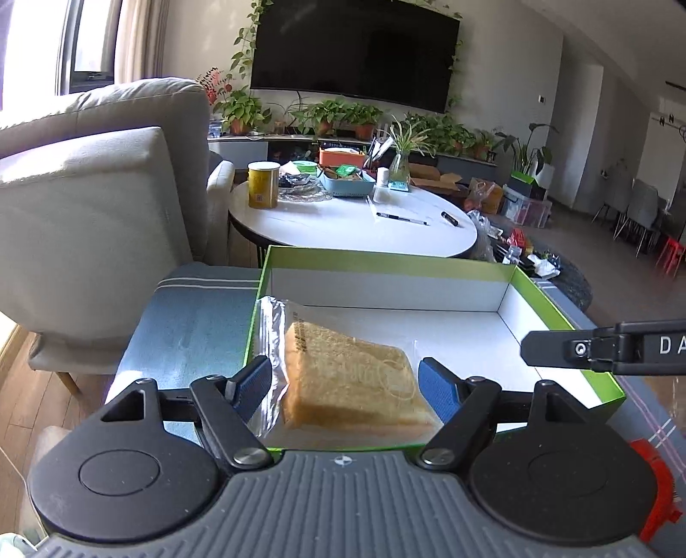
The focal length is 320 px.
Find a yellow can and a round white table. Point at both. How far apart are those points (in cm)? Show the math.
Yellow can: at (263, 183), depth ≈ 78.7 cm
Round white table: at (352, 224), depth ≈ 80.1 cm
Offset in the image plane ≈ 25.4 cm
Depth offset = 80.1 - 78.7 = 1.4 cm
Straight-line distance = √(offset in the image plane² + depth offset²) = √(25.4² + 1.4²) = 25.4 cm
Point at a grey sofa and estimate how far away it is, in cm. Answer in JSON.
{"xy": [94, 192], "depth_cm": 26.4}
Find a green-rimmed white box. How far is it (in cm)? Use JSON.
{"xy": [385, 262], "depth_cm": 30.1}
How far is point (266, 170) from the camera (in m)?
0.770
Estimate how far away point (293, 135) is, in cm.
206.0
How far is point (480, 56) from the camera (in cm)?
210.1
